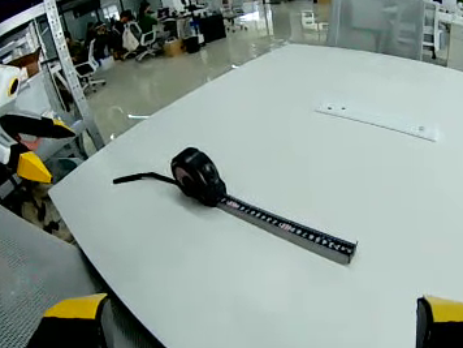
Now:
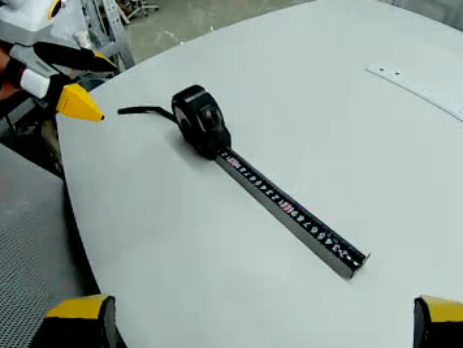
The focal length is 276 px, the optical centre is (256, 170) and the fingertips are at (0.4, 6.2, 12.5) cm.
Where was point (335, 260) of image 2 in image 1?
[333, 253]
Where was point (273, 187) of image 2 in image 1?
[271, 215]
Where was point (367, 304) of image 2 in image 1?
[365, 279]
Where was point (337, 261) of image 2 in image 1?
[335, 254]
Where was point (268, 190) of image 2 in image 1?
[268, 218]
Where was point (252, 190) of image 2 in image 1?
[255, 222]
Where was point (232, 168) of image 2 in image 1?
[233, 209]
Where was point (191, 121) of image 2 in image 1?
[193, 177]
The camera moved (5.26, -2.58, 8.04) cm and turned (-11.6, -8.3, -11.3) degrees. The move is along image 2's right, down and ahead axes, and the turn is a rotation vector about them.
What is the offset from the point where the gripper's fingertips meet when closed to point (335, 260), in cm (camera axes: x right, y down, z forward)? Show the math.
In image 1: (333, 253)
Lens distortion: small
Corrected for the turn = (333, 253) rotated by (11.6, 8.3, 11.3) degrees = (361, 215)
Disparity in y = 215 − 260 = -45 px
Pixels from centre = 215 − 170 = 45 px
Depth = (focal length × move down − pixels from centre × move ahead) / disparity = (276 × (-2.58) − 45 × 8.04) / (-45) = (-712.08 − 361.8) / (-45) = -1073.88 / (-45) = 23.9 cm
Right of the camera ≈ 7.2 cm
Down from the camera ≈ 8.2 cm
From the fingertips = (right, down, depth) − fingertips = (7.2, 8.2, 23.9) − (0.4, 6.2, 12.5) = (6.8, 2.0, 11.4) cm
Between the fingers? no
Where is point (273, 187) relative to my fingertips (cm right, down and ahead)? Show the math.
In image 1: (271, 215)
Lens distortion: small
Corrected for the turn = (271, 215) rotated by (11.6, 8.3, 11.3) degrees = (307, 165)
Disparity in x = 307 − 273 = 34 px
Pixels from centre = 307 − 256 = 51 px
Depth = (focal length × move right − pixels from centre × move ahead) / disparity = (276 × 5.26 − 51 × 8.04) / 34 = (1451.76 − 410.04) / 34 = 1041.72 / 34 = 30.6 cm
Right of the camera = (x − centre x) × depth / focal length = (273 − 256) × 30.6 / 276 = 1.9 cm
Down from the camera = (y − centre y) × depth / focal length = (187 − 170) × 30.6 / 276 = 1.9 cm
From the fingertips = (right, down, depth) − fingertips = (1.9, 1.9, 30.6) − (0.4, 6.2, 12.5) = (1.5, -4.3, 18.1) cm
Between the fingers? no
